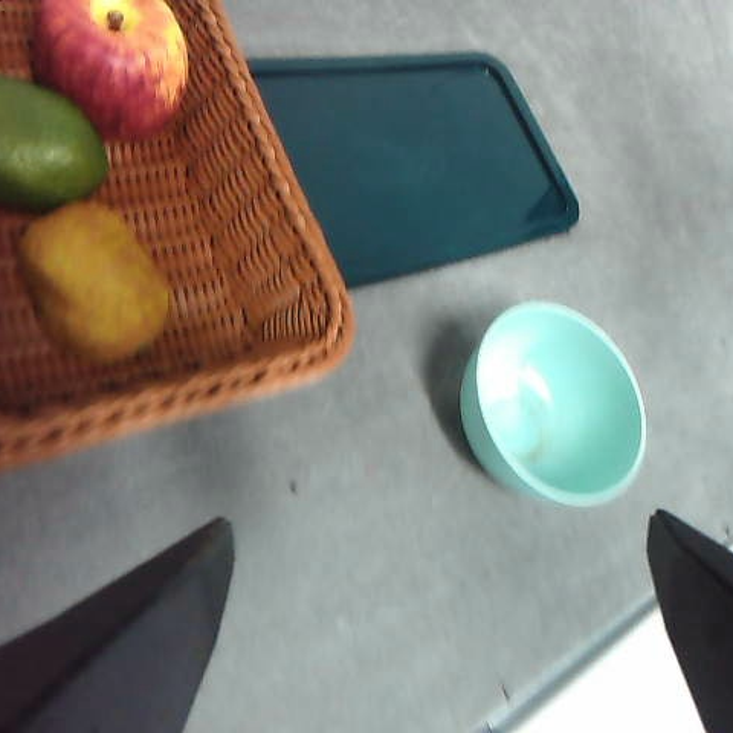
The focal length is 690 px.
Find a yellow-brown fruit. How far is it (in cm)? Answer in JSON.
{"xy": [95, 283], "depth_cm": 29.6}
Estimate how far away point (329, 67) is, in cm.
47.7
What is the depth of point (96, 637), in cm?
8.3
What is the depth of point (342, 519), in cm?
37.1
